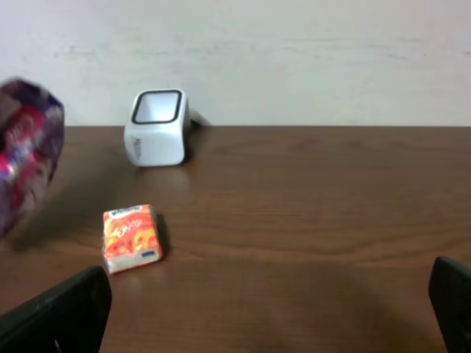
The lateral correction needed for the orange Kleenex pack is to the left.
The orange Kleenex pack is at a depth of 0.31 metres.
